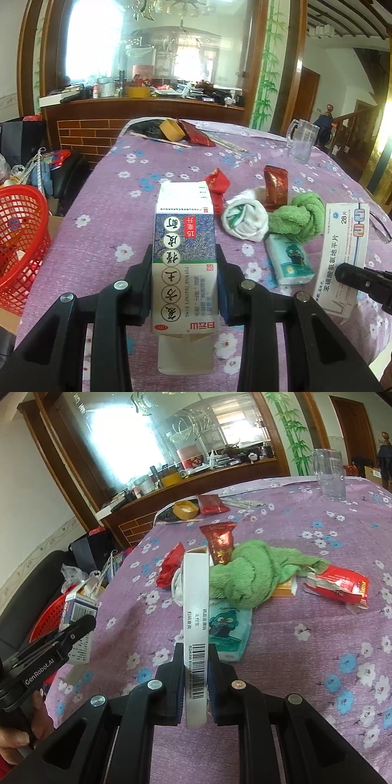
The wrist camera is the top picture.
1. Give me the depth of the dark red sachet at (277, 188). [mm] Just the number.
255
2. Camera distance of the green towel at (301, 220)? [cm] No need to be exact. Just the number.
21
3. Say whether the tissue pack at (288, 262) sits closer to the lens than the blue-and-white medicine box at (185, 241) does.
No
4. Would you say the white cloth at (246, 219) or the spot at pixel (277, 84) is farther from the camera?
spot at pixel (277, 84)
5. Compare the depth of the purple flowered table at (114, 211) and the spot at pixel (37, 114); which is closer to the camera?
purple flowered table at (114, 211)
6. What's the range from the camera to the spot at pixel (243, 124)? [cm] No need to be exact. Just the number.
92
